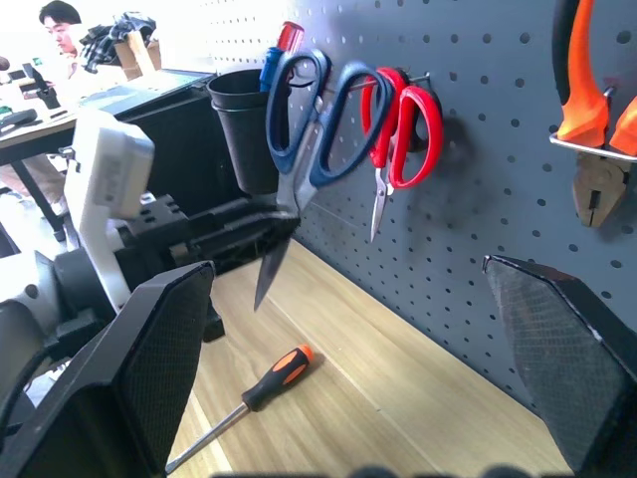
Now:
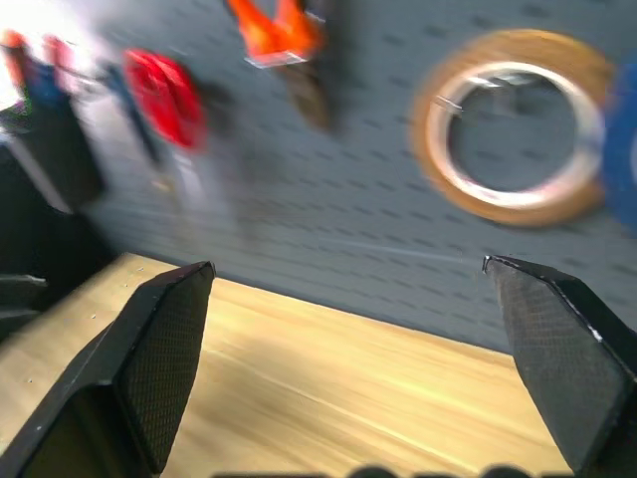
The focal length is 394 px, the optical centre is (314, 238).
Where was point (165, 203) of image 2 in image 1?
[336, 203]
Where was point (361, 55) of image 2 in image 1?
out of view
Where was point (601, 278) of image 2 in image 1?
out of view
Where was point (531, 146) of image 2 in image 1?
out of view
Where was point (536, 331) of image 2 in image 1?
on the gripper
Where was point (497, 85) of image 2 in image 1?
out of view
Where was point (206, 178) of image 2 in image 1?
[401, 205]
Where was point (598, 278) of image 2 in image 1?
out of view
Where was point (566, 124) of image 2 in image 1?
out of view
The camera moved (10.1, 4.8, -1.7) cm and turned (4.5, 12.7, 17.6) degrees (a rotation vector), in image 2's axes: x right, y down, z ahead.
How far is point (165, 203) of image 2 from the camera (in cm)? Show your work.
In image 1: (336, 203)
Lens distortion: small
Corrected for the turn = (336, 203) rotated by (-4.5, -12.7, -17.6) degrees = (242, 242)
Disparity in x = 242 - 165 = 77 px
Pixels from centre = 242 - 314 = -72 px
Depth = (focal length · move right - pixels from centre · move ahead) / disparity = (394 · 10.1 - (-72) · (-1.7)) / 77 = (3979.4 - 122.4) / 77 = 3857 / 77 = 50.1 cm
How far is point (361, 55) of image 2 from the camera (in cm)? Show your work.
In image 1: out of view, so can't triangulate
Depth ≈ 22.6 cm
